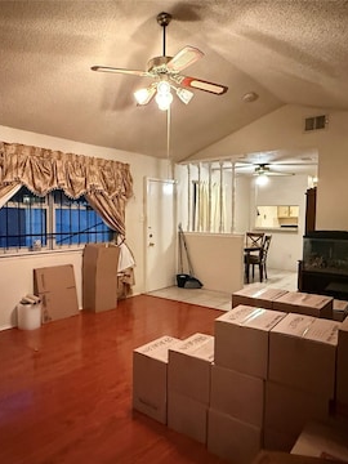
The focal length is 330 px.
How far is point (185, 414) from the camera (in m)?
2.00
